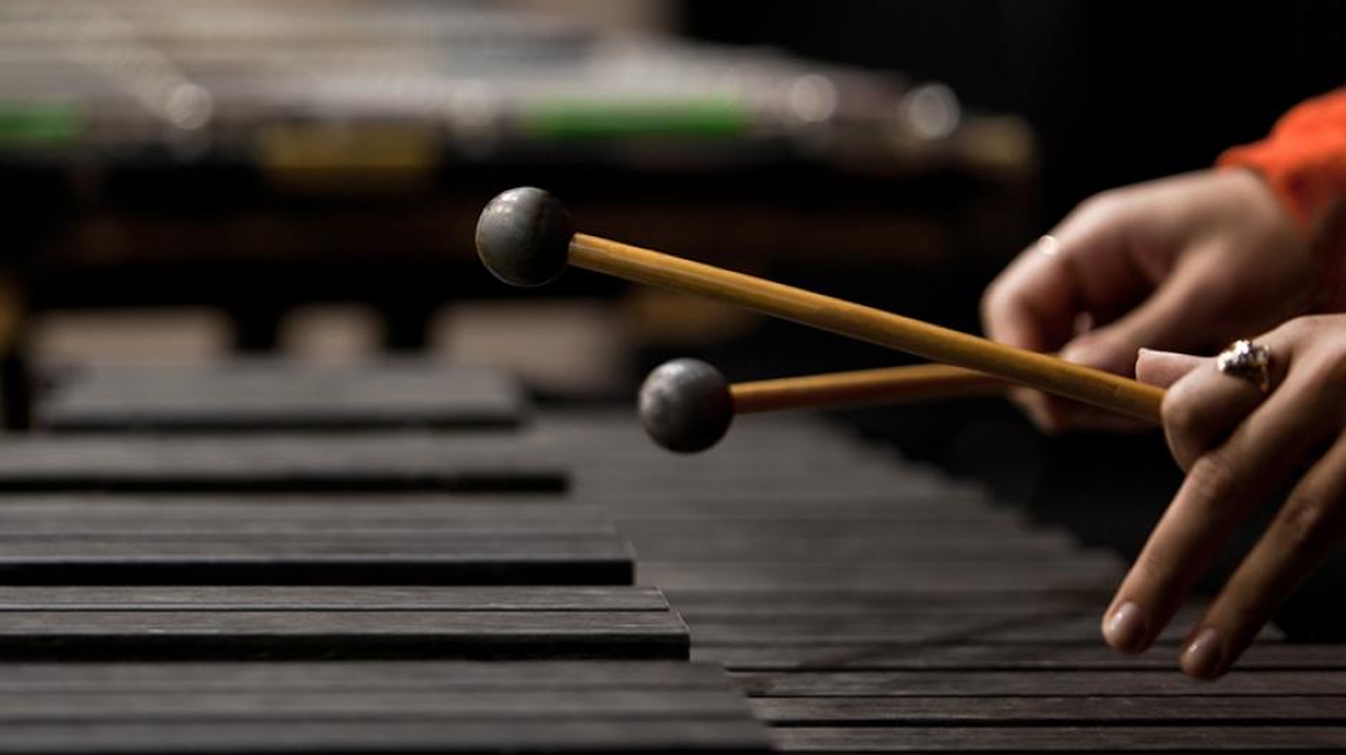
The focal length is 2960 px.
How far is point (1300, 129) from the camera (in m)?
1.195
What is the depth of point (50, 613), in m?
0.921
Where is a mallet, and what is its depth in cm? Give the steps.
Position in the image: (552, 245)
Opposite edges: (477, 222), (1159, 406)
Size in the image = sqrt((1159 - 477)^2 + (406 - 222)^2) = 706 px
Actual size ≈ 21.8 cm
Distance = focal length * actual size / size in the image = 2960 * 21.8 / 706 = 91.4 cm
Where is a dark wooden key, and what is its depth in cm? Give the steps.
Position in the image: (282, 398)
Opposite edges: (42, 403), (523, 398)
Size in the image = sqrt((523 - 42)^2 + (403 - 398)^2) = 481 px
Actual size ≈ 23.0 cm
Distance = focal length * actual size / size in the image = 2960 * 23.0 / 481 = 141.5 cm
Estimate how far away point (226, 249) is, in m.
1.929
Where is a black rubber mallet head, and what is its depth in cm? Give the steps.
Position in the image: (524, 237)
Opposite edges: (524, 186), (524, 287)
Size in the image = 287 - 186 = 101 px
Actual size ≈ 3.1 cm
Distance = focal length * actual size / size in the image = 2960 * 3.1 / 101 = 90.9 cm
